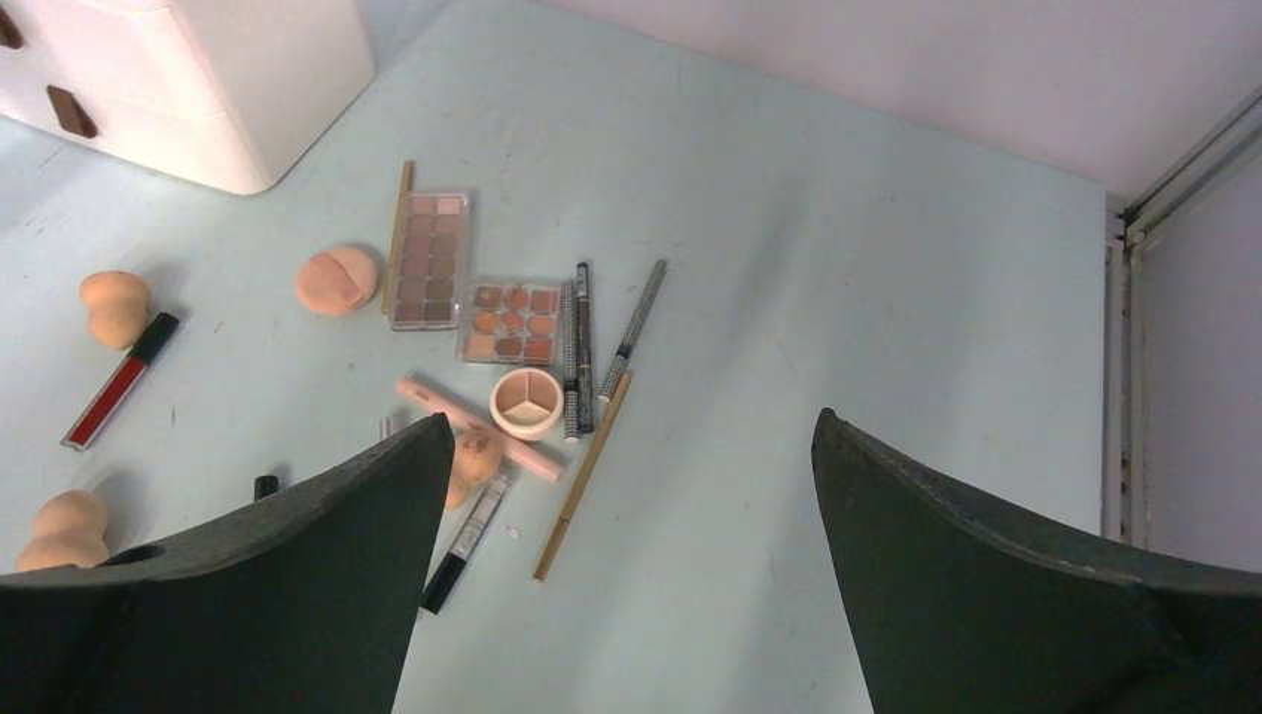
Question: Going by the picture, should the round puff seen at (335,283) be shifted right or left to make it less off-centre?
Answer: right

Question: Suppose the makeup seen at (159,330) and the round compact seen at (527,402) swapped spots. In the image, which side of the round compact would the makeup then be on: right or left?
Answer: right

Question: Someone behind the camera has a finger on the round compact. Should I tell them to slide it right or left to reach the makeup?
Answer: left

